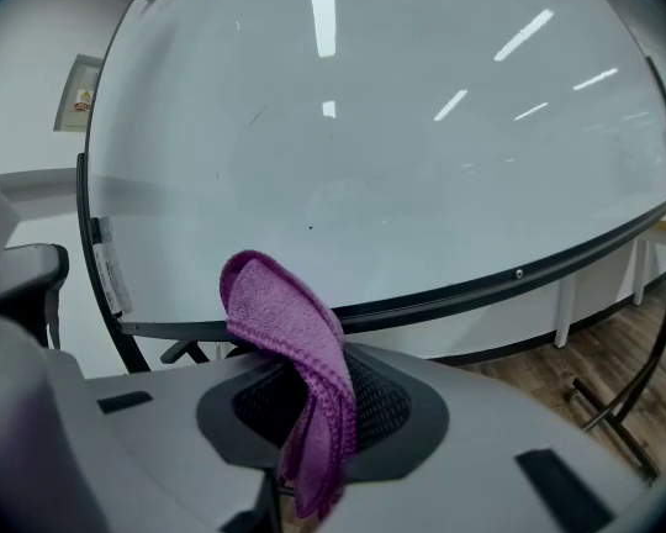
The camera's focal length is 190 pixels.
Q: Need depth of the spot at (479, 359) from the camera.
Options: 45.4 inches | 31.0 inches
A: 31.0 inches
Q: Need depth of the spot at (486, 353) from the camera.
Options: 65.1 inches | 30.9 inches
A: 30.9 inches
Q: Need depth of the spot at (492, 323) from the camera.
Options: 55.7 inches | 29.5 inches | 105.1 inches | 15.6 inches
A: 29.5 inches
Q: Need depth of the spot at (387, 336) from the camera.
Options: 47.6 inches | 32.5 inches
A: 32.5 inches
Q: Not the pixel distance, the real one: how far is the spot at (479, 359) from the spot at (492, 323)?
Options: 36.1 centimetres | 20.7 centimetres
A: 20.7 centimetres
